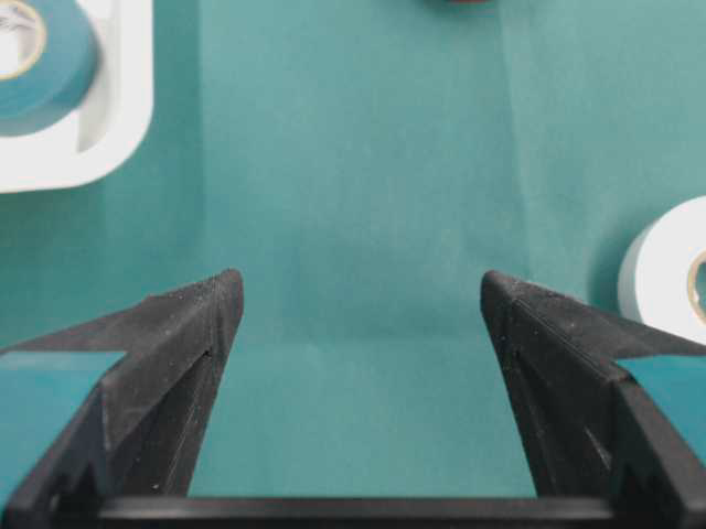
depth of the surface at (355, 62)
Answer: Looks like 12.6 inches.
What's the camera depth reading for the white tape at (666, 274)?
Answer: It's roughly 10.9 inches from the lens.
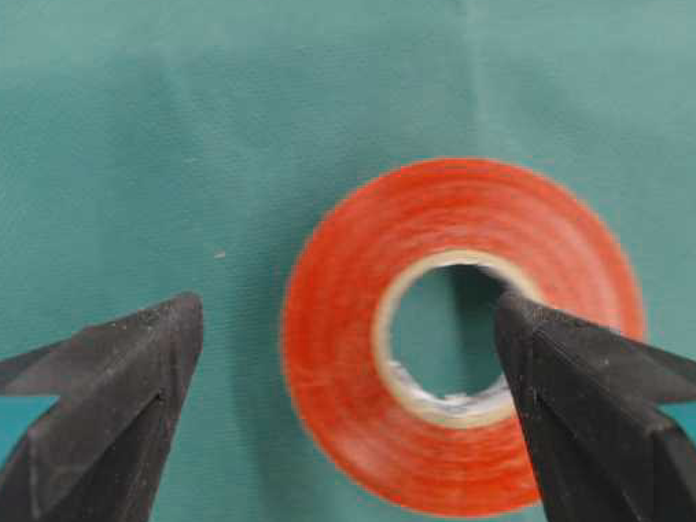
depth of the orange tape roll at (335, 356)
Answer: Looks like 7.4 inches.
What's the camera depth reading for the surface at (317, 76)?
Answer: It's roughly 8.1 inches from the lens.
